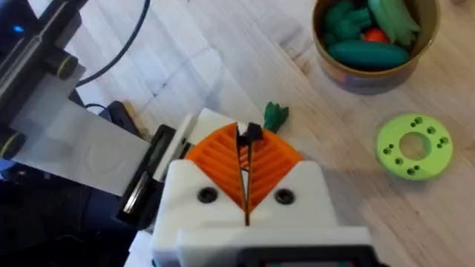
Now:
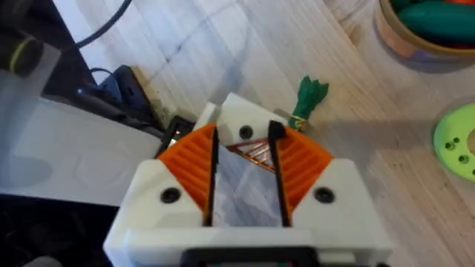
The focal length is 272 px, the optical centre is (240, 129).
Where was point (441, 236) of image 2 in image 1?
[391, 231]
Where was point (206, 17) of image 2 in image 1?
[187, 60]
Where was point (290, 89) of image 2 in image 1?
[258, 113]
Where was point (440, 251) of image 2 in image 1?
[392, 244]
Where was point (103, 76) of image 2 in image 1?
[98, 110]
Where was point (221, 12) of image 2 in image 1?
[199, 55]
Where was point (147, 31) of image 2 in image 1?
[137, 73]
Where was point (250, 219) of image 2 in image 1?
hidden
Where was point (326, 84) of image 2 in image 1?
[287, 108]
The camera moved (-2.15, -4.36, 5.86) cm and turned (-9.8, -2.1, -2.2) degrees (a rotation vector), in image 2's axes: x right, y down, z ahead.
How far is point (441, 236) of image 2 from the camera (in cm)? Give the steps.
In image 1: (391, 231)
Lens distortion: small
With the camera's turn undone = (391, 231) rotated by (9.8, 2.1, 2.2) degrees = (393, 188)
Disparity in x = 393 − 441 = -48 px
Pixels from centre = 393 − 240 = 153 px
Depth = (focal length × move right − pixels from centre × move ahead) ÷ disparity = (272 × (-2.15) − 153 × 5.86) ÷ (-48) = (-584.8 − 896.58) ÷ (-48) = -1481.38 ÷ (-48) = 30.9 cm
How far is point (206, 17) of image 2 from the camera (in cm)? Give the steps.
In image 1: (187, 60)
Lens distortion: small
With the camera's turn undone = (187, 60) rotated by (9.8, 2.1, 2.2) degrees = (198, 6)
Disparity in y = 6 − 17 = -11 px
Pixels from centre = 6 − 129 = -123 px
Depth = (focal length × move down − pixels from centre × move ahead) ÷ disparity = (272 × (-4.36) − (-123) × 5.86) ÷ (-11) = (-1185.92 − (-720.78)) ÷ (-11) = -465.14 ÷ (-11) = 42.3 cm
